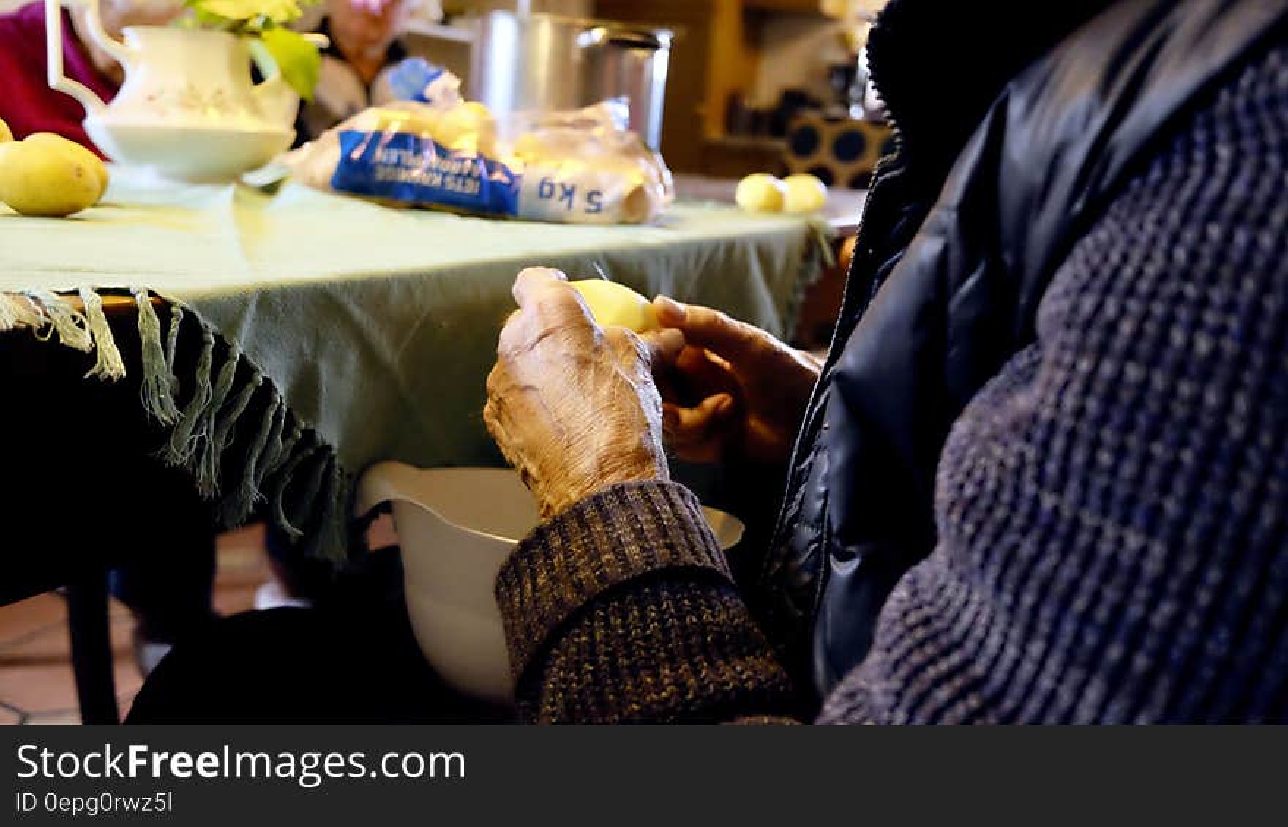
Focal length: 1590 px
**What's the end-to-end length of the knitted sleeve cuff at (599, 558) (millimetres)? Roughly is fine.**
Approximately 98 mm

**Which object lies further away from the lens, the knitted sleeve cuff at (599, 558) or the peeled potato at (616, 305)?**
The peeled potato

